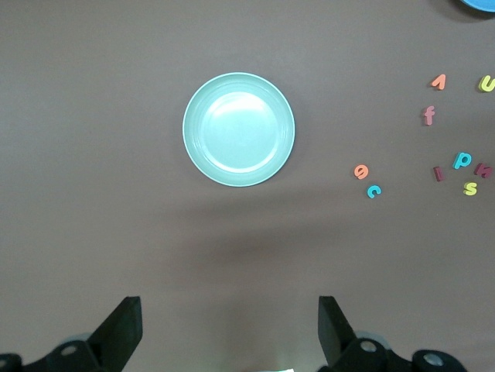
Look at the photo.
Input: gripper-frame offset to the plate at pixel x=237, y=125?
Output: Left by 1.2 cm / up by 14.3 cm / forward by 39.2 cm.
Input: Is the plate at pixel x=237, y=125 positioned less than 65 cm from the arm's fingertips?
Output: Yes.
